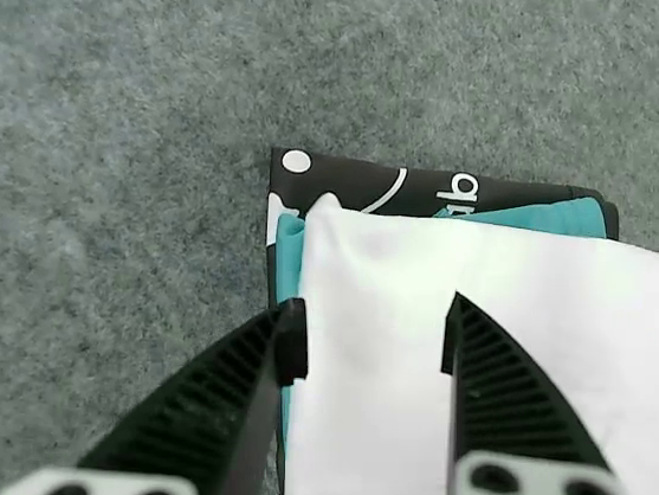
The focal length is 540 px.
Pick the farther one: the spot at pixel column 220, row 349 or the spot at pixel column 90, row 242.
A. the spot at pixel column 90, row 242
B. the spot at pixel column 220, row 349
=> A.
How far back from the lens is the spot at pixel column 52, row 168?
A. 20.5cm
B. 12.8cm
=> A.
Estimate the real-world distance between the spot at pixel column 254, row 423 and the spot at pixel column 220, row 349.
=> 1.7cm
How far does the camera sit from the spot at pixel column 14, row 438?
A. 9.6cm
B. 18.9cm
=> B.
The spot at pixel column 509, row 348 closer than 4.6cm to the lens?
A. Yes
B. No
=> B.
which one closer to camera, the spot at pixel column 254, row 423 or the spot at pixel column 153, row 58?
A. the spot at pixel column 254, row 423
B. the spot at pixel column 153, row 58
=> A.
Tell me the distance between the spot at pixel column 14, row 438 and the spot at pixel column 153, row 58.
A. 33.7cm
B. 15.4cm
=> B.
